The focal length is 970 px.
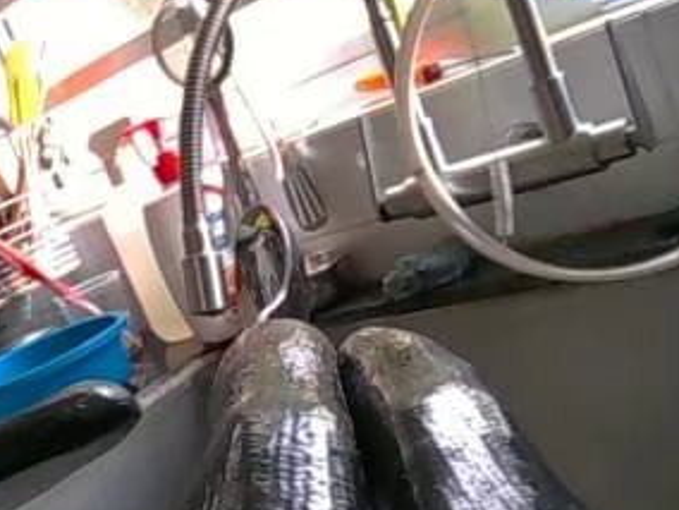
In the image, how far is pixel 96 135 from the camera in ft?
2.74

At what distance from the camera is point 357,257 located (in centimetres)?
75.8

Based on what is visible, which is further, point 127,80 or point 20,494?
point 127,80

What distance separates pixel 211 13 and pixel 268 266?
0.25 meters

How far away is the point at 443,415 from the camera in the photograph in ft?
0.25

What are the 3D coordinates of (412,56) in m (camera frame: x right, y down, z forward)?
(0.046, -0.130, 0.639)

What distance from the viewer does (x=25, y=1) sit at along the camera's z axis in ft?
2.88

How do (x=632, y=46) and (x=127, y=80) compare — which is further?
(x=127, y=80)

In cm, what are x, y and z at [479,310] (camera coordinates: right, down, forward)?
(9.2, 3.7, 65.3)

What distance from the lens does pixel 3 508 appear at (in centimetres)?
20.2

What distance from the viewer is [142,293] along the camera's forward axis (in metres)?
0.83

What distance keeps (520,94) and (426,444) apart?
0.60m

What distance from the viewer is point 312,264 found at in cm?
76.1

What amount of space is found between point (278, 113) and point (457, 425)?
2.379 feet

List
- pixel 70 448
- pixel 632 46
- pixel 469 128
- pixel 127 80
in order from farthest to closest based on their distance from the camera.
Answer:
pixel 127 80 → pixel 469 128 → pixel 632 46 → pixel 70 448

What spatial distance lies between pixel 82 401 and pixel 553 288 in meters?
0.46

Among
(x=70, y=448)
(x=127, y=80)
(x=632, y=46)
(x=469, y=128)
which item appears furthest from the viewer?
(x=127, y=80)

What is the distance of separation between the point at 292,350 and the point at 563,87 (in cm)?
53.5

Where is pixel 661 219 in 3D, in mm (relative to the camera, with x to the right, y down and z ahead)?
(191, -22, 597)

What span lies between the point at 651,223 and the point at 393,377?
55.7 centimetres

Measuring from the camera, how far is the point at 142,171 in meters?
0.82

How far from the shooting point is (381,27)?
64.8 cm

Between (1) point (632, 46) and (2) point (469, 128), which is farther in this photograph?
(2) point (469, 128)
